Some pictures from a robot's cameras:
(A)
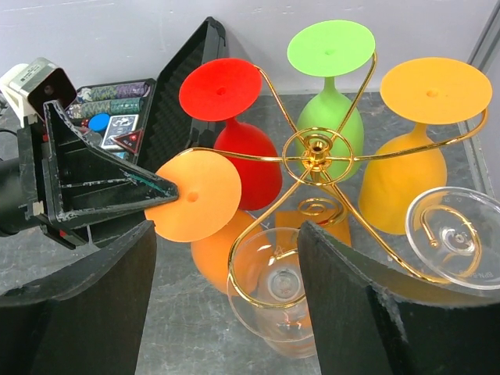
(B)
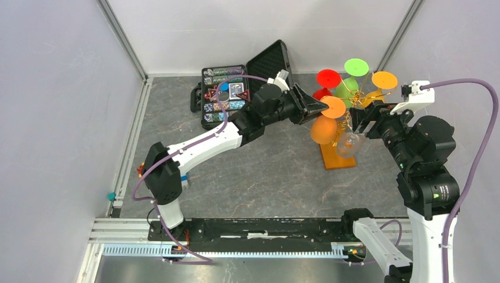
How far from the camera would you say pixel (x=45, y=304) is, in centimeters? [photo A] 5.9 cm
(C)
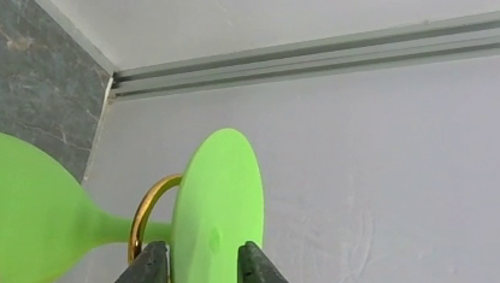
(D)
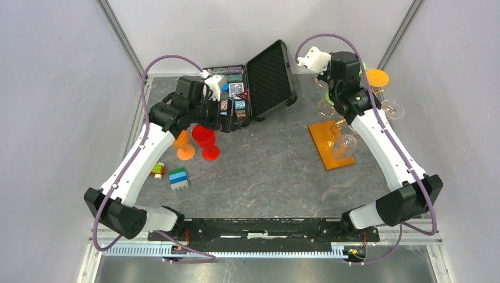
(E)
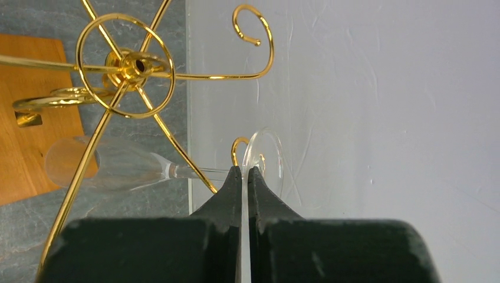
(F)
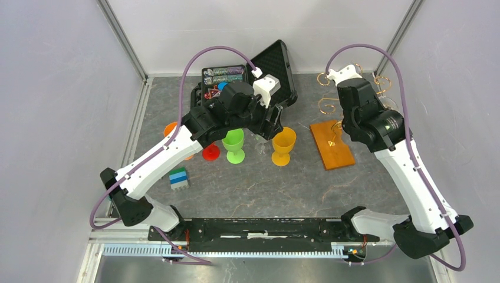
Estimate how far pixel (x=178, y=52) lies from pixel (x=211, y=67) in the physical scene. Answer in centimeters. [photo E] 7.6 cm
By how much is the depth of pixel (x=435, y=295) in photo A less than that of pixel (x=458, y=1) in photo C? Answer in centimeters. 45.3 cm
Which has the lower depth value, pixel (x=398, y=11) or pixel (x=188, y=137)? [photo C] Pixel (x=398, y=11)
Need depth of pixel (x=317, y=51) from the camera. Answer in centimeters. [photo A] 30.7 cm
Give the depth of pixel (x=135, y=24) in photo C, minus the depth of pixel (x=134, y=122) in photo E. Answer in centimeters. 14.5 cm
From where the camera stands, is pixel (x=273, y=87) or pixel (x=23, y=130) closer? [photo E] Pixel (x=23, y=130)
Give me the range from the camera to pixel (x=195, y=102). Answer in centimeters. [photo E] 58.0 cm
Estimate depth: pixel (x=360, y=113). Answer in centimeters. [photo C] 55.5 cm
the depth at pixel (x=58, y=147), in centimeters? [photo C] 56.8 cm
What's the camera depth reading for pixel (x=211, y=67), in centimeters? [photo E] 58.2 cm
